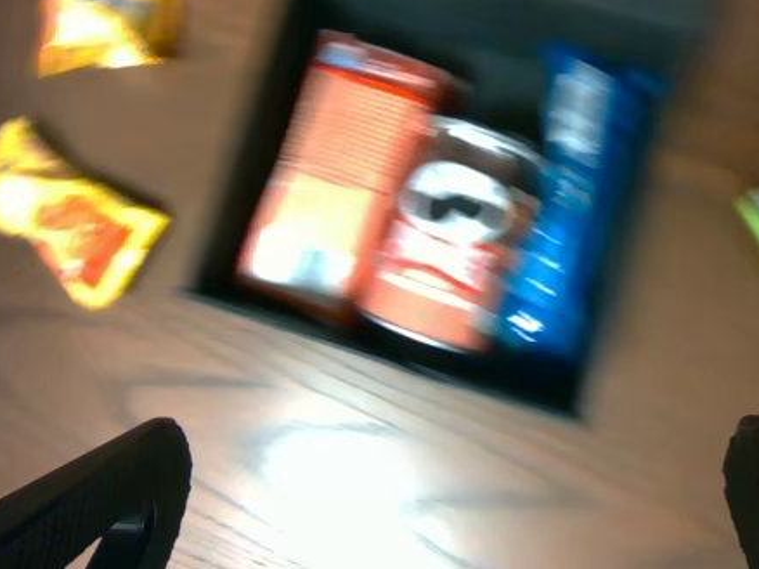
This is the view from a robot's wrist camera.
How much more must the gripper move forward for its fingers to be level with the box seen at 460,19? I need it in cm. about 24.7 centimeters
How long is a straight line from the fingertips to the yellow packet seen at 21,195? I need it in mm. about 358 millimeters
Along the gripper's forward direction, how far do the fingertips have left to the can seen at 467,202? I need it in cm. about 17.5 centimeters
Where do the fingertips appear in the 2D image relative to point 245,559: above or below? above
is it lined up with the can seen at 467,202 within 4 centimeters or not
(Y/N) Y
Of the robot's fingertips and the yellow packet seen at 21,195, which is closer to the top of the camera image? the yellow packet seen at 21,195
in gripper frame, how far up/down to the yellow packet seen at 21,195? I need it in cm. down 3.6 centimeters
